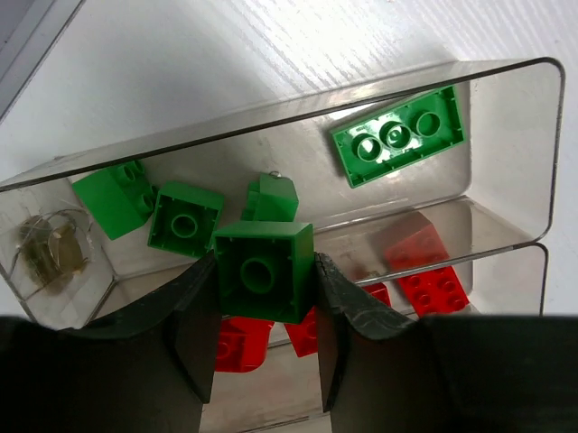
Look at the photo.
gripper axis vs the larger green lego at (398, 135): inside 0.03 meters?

no

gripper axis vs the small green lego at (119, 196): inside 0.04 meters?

no

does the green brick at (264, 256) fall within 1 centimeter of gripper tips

no

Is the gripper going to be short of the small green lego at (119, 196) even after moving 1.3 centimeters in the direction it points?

yes

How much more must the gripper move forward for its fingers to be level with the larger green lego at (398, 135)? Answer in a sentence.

Measured along the approach axis, the fingertips are short of the larger green lego at (398, 135) by 0.069 meters.

